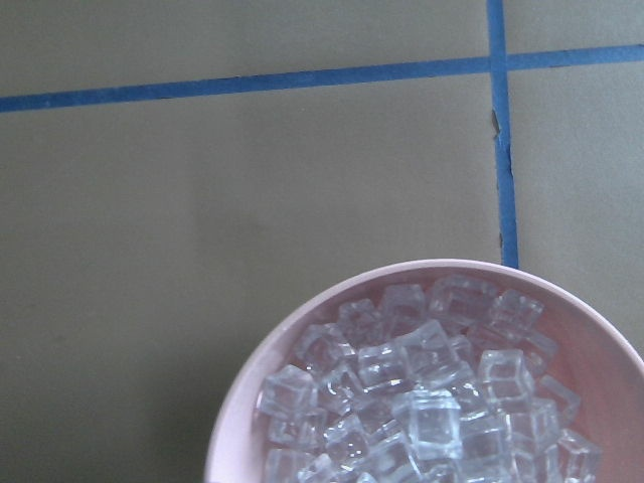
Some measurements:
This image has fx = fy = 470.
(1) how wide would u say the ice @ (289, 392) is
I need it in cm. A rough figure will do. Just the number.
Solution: 3
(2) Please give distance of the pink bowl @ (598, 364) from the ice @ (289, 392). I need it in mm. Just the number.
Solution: 151
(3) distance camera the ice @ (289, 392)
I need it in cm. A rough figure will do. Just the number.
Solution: 24
